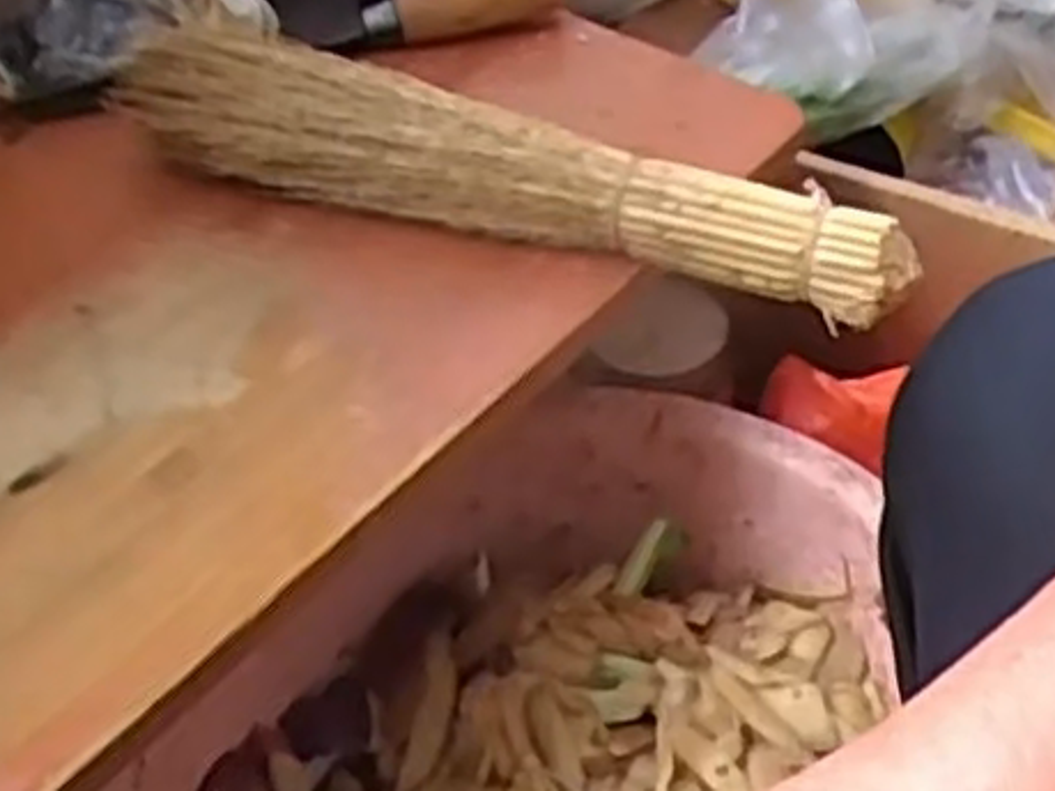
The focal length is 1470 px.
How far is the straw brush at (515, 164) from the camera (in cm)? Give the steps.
Edge pixels: (122, 66), (903, 291)
Physical size across the line of sight ~ 34.4 cm
Apparent size = sqrt((903 - 122)**2 + (291 - 66)**2) = 813 px
Distance from the camera = focal length * physical size / apparent size = 1470 * 34.4 / 813 = 62.2 cm
